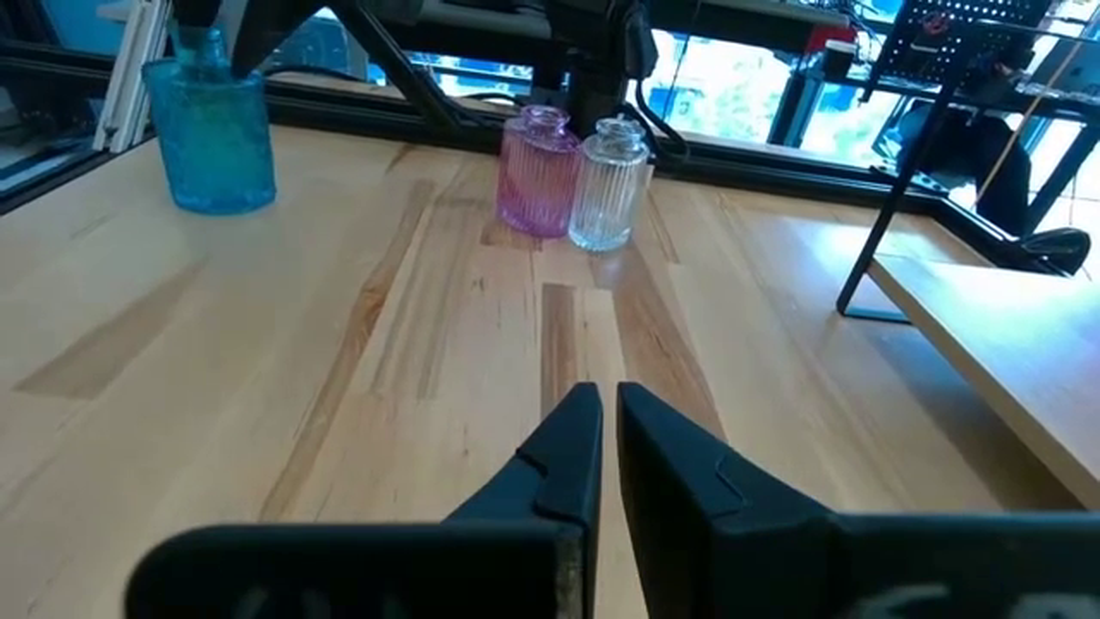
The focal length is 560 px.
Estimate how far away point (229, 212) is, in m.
0.357
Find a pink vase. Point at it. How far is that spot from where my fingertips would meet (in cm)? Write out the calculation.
Where the fingertips would meet: at (615, 405), depth ≈ 10.9 cm
Pink vase: at (540, 147), depth ≈ 37.7 cm
Forward = object depth - fingertip depth = 37.7 - 10.9 = 26.8 cm
Right of the fingertips ≈ -2.4 cm
Down from the fingertips ≈ -12.8 cm
Straight-line distance = √(forward² + right² + down²) = √(26.8² + (-2.4)² + (-12.8)²) = 29.8 cm
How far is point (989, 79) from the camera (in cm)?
206.3
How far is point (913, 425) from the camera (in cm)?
29.1
